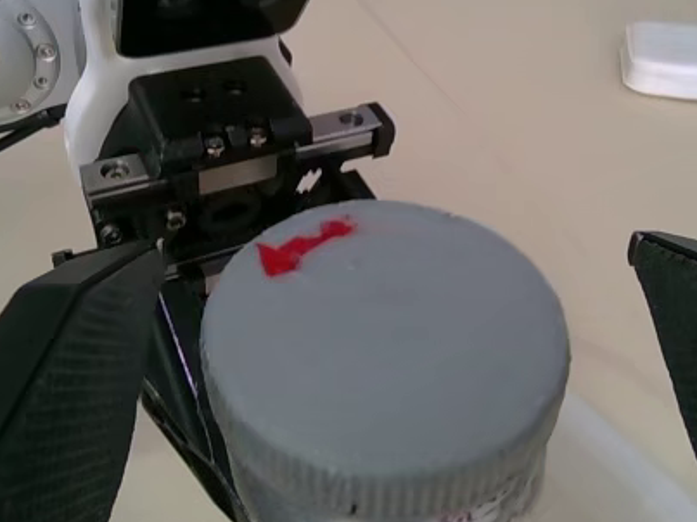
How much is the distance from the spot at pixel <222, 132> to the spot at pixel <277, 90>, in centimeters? 2.0 cm
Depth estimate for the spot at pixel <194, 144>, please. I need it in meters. 0.152 m
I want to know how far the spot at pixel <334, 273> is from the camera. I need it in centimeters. 9.3 cm
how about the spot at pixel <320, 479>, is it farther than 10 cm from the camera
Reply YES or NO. NO
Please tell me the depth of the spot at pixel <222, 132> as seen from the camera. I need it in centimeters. 15.5 cm
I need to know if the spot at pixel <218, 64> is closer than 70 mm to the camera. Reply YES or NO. NO
